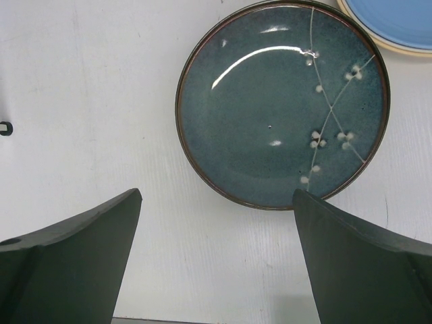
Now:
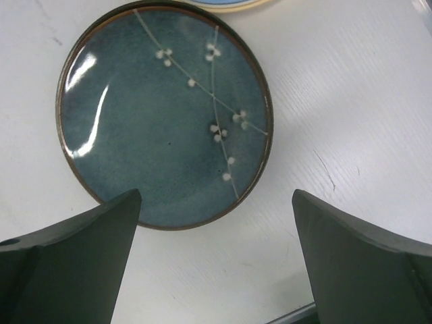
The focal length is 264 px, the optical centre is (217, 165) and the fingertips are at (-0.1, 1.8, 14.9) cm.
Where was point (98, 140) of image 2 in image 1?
[212, 93]
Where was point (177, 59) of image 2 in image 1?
[319, 64]
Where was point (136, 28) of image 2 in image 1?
[302, 22]
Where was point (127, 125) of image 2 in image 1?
[241, 94]
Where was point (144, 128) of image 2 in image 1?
[255, 104]
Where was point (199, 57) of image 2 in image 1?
[339, 72]
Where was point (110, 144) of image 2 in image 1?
[218, 101]
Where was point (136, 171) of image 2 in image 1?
[226, 134]
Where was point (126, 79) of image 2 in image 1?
[265, 57]
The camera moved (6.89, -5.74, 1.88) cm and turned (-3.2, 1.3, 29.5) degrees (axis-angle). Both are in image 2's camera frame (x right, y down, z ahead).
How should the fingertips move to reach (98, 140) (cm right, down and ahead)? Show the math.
Match in image 1: (212, 93)
Lens distortion: small
Without the rotation = (212, 93) rotated by (3.2, -1.3, -29.5) degrees = (167, 91)
Disparity in x = 167 - 98 = 69 px
Pixels from centre = 167 - 217 = -50 px
Depth = (focal length × move right - pixels from centre × move ahead) / disparity = (264 × 6.89 - (-50) × 1.88) / 69 = (1818.96 - (-94)) / 69 = 1912.96 / 69 = 27.7 cm
Right of the camera = (x - centre x) × depth / focal length = (98 - 217) × 27.7 / 264 = -12.5 cm
Down from the camera = (y - centre y) × depth / focal length = (140 - 165) × 27.7 / 264 = -2.6 cm
Offset = (right, down, depth) - fingertips = (-12.5, -2.6, 27.7) - (-0.1, 1.8, 14.9) = (-12.4, -4.4, 12.8) cm
If I closed now, would that point be between the fingertips? no
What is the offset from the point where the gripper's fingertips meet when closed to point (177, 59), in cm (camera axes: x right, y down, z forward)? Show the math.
Match in image 1: (319, 64)
Lens distortion: small
Without the rotation = (319, 64) rotated by (3.2, -1.3, -29.5) degrees = (247, 11)
Disparity in x = 247 - 177 = 70 px
Pixels from centre = 247 - 217 = 30 px
Depth = (focal length × move right - pixels from centre × move ahead) / disparity = (264 × 6.89 - 30 × 1.88) / 70 = (1818.96 - 56.4) / 70 = 1762.56 / 70 = 25.2 cm
Right of the camera = (x - centre x) × depth / focal length = (177 - 217) × 25.2 / 264 = -3.8 cm
Down from the camera = (y - centre y) × depth / focal length = (59 - 165) × 25.2 / 264 = -10.1 cm
Offset = (right, down, depth) - fingertips = (-3.8, -10.1, 25.2) - (-0.1, 1.8, 14.9) = (-3.7, -11.9, 10.3) cm
If I closed now, would that point be between the fingertips? no
